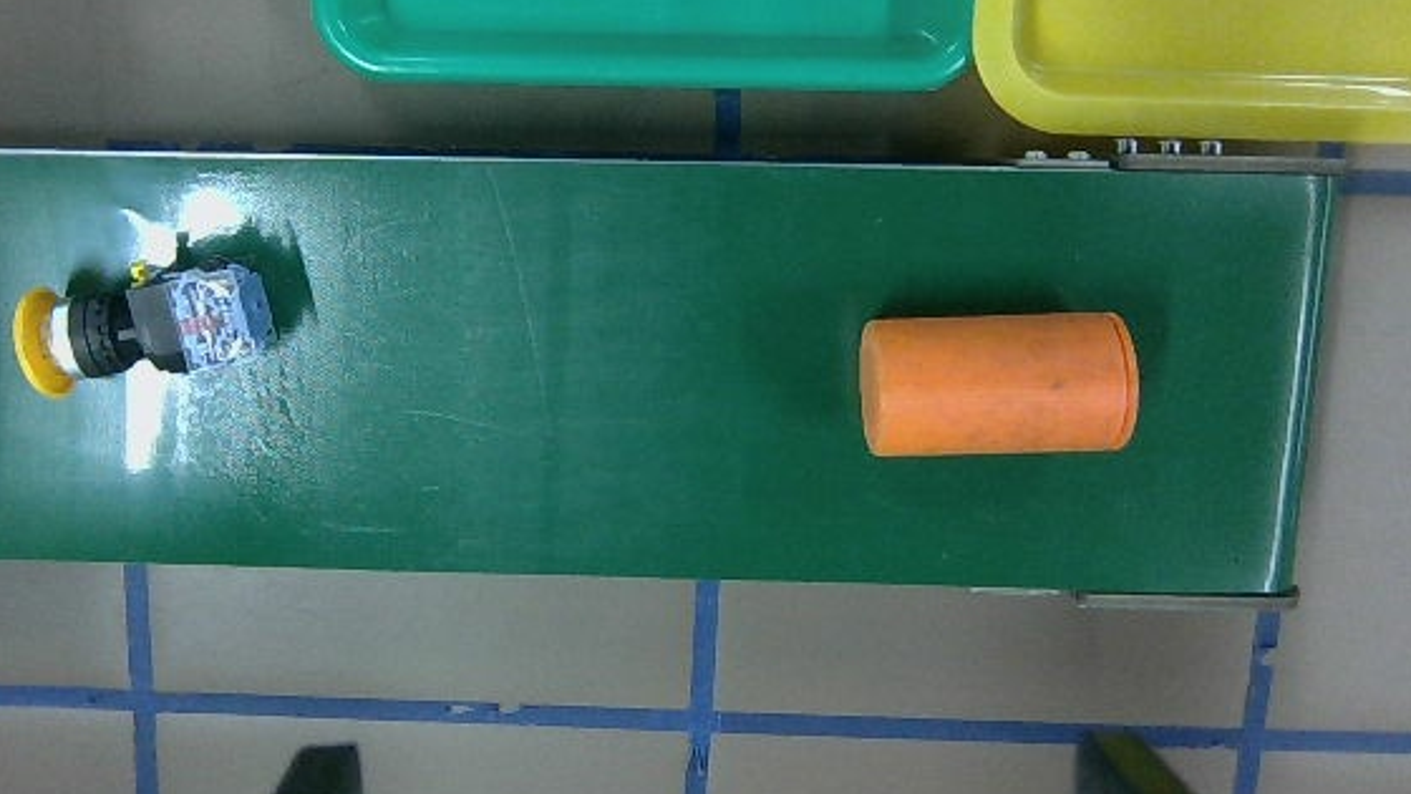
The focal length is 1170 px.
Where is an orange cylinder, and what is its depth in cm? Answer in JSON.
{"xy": [1031, 381], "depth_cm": 38.2}
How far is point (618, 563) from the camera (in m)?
0.425
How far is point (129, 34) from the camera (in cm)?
46.6
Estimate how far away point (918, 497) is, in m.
0.420
